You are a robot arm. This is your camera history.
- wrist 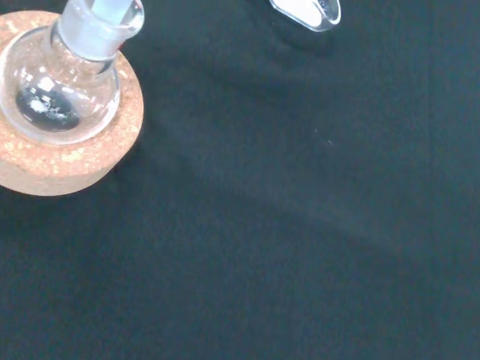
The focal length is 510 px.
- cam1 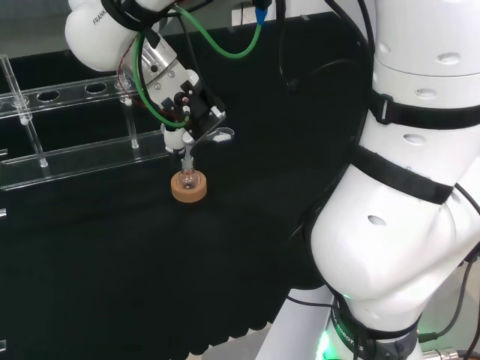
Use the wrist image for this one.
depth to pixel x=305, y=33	36.3 cm
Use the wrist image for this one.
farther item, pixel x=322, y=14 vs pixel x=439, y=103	pixel x=439, y=103
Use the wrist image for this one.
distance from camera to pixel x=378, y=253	33.5 cm
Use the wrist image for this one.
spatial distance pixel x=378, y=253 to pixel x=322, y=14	17.1 cm
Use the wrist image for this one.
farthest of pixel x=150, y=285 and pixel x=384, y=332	pixel x=384, y=332
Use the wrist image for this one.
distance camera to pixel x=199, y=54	30.8 cm
